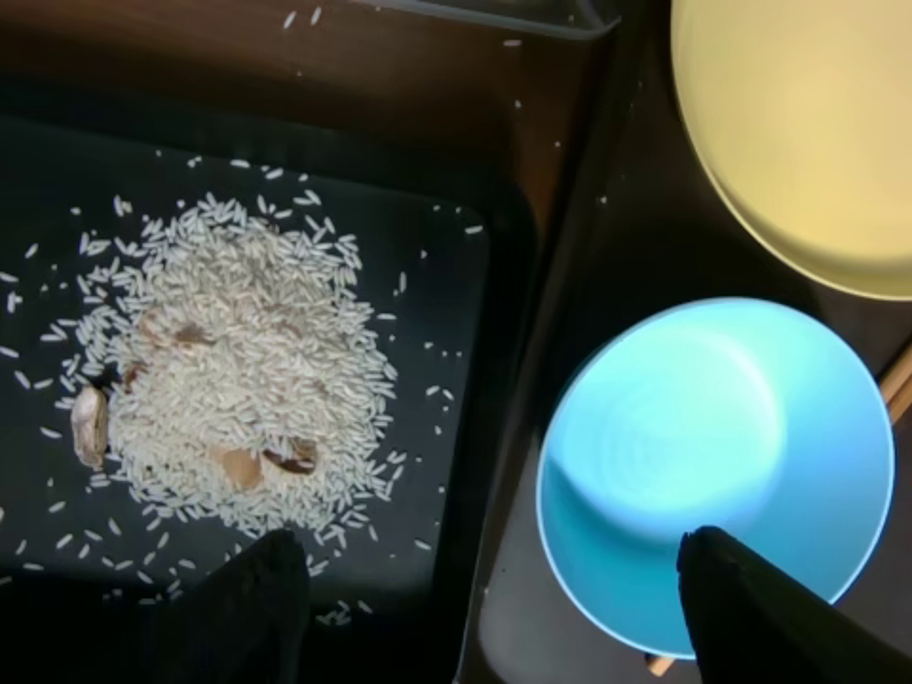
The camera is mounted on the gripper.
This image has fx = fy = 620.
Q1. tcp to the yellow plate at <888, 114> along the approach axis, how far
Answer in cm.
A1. 17.9 centimeters

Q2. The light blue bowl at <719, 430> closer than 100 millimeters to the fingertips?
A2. no

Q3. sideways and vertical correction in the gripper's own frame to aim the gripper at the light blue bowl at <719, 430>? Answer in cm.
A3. 9.1 centimeters right, 6.5 centimeters down

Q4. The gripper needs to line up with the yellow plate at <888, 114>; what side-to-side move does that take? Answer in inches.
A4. 6.0 inches right

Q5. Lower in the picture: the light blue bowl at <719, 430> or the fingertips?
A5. the fingertips

